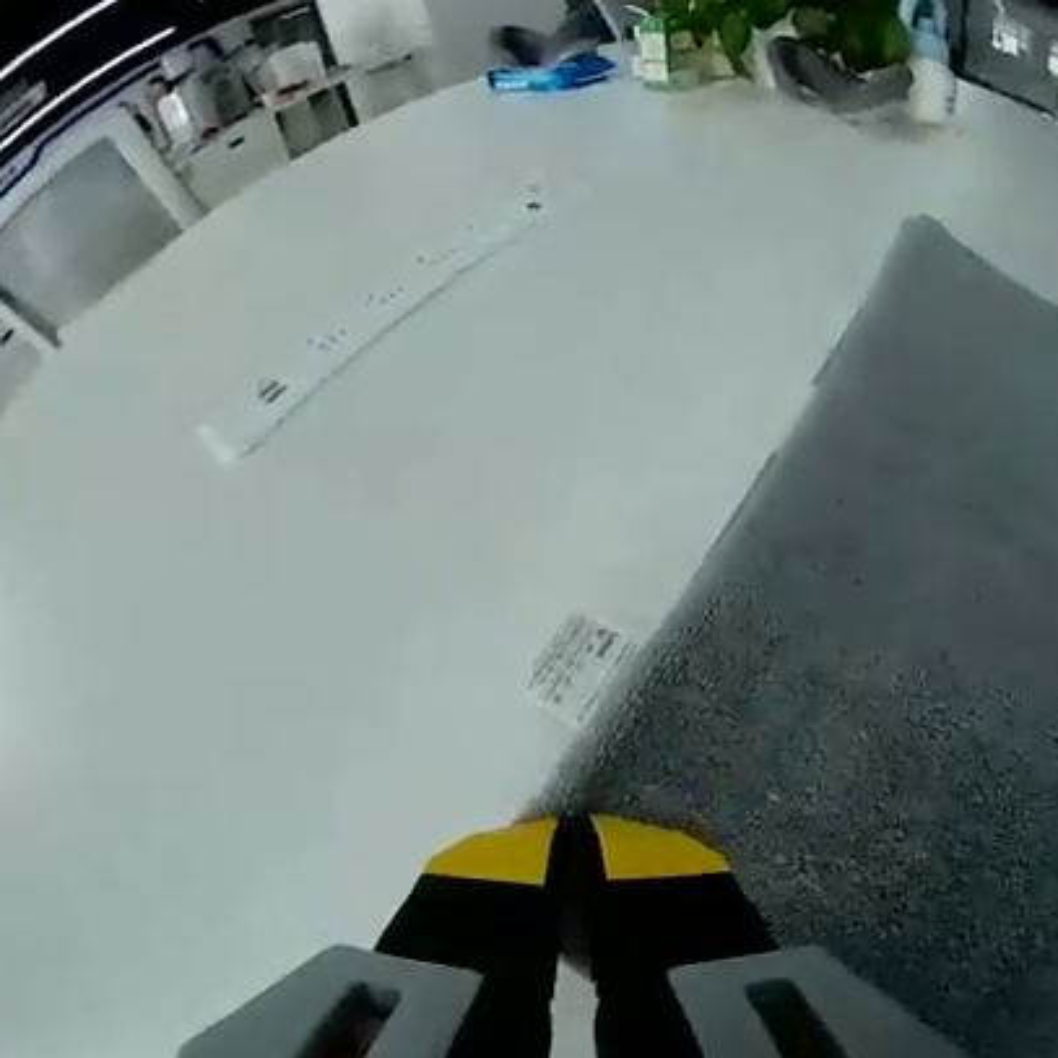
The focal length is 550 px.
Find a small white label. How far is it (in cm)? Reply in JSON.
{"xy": [578, 666], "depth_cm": 15.2}
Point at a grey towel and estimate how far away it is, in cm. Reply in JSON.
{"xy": [957, 640], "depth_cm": 12.6}
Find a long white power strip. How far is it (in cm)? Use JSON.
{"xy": [373, 315], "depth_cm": 25.6}
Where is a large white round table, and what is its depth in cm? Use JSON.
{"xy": [256, 666], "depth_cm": 16.3}
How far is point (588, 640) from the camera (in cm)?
15.5
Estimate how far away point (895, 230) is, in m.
0.26
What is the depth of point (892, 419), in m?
0.16
